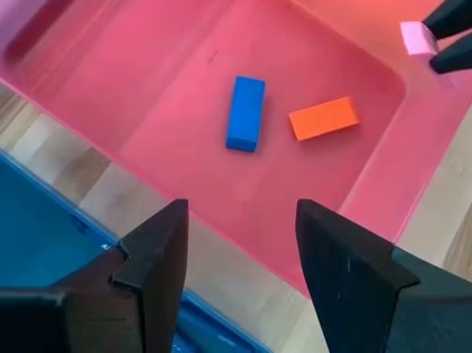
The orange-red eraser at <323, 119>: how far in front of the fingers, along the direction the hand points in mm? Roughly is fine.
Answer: 143 millimeters along the approach axis.
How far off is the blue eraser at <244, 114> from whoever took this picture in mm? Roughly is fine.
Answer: 241 millimeters, roughly.
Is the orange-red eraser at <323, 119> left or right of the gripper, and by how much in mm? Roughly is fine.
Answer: From here, 63 millimeters to the right.
